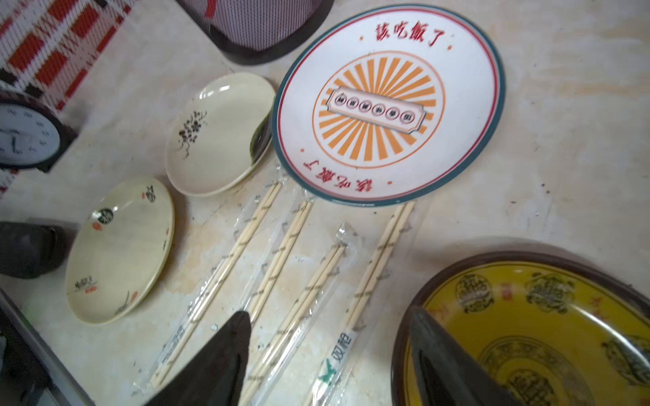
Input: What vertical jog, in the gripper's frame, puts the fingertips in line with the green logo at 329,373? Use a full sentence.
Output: In end-effector coordinates, the vertical delta from the gripper's pointing axis to the green logo at 329,373 is 0.094m down.
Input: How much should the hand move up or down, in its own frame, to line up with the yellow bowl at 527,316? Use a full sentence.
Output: The up/down offset of the yellow bowl at 527,316 from the tool axis, in gripper coordinates, is 0.036m down.
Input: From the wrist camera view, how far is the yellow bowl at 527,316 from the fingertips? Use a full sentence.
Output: Measured at the fingertips, my distance to the yellow bowl at 527,316 is 0.134m.
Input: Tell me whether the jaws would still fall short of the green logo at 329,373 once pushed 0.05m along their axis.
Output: no
